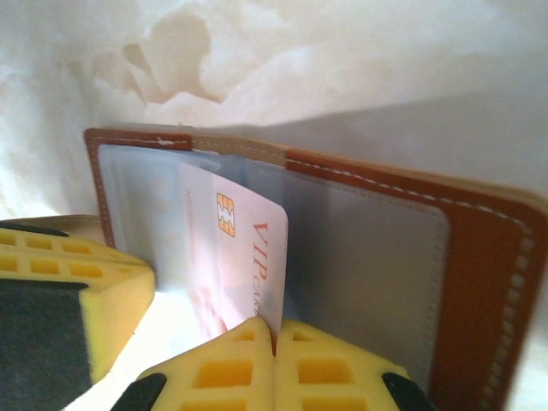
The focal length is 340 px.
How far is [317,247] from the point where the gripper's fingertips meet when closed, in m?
0.03

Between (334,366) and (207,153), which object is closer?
(334,366)

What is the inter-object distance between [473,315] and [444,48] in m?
0.06

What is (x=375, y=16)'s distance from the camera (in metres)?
0.08

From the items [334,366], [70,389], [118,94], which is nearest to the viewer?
[334,366]

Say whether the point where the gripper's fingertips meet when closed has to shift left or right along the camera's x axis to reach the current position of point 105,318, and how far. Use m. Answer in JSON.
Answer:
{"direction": "left", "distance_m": 0.053}

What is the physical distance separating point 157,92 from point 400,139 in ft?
0.28

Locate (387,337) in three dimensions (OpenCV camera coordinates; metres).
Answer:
(0.032, 0.036, 0.094)

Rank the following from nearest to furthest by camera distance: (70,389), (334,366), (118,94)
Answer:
(334,366) → (70,389) → (118,94)

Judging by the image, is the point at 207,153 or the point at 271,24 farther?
the point at 207,153

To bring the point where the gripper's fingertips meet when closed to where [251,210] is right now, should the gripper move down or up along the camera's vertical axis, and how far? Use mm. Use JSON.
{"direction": "up", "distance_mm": 35}

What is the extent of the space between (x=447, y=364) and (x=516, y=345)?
0.02 m

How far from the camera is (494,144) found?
0.242ft

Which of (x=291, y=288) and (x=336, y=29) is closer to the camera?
(x=336, y=29)

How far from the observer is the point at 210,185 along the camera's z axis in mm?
103

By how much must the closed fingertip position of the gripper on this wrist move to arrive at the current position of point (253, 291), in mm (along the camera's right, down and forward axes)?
(-7, -12, 3)

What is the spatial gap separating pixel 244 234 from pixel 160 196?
1.85 inches

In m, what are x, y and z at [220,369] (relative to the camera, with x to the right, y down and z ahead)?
(-0.011, 0.034, 0.071)

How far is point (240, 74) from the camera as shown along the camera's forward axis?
3.93 inches

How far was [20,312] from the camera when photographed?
0.289ft

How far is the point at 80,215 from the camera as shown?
0.17 metres

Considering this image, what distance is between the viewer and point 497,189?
75mm

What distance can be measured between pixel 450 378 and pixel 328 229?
0.165 ft

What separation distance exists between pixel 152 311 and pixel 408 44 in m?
0.14

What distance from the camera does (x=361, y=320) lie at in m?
0.10

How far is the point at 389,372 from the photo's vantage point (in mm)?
63

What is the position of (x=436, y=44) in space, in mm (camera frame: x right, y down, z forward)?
(36, -36, 73)
